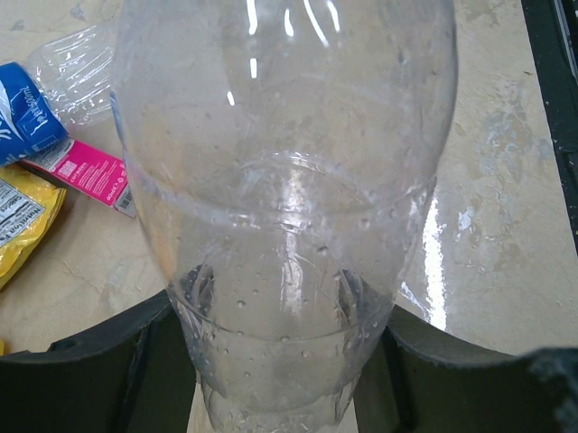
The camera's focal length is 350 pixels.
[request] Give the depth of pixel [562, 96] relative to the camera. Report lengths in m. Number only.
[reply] 0.283
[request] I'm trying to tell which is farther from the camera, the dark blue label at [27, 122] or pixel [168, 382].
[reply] dark blue label at [27, 122]
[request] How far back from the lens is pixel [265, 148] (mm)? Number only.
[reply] 287
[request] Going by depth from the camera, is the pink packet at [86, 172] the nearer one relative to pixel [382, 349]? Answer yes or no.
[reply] No.
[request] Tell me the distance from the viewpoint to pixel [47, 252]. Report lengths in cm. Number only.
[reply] 29.6
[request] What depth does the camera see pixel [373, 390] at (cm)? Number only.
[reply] 9.0
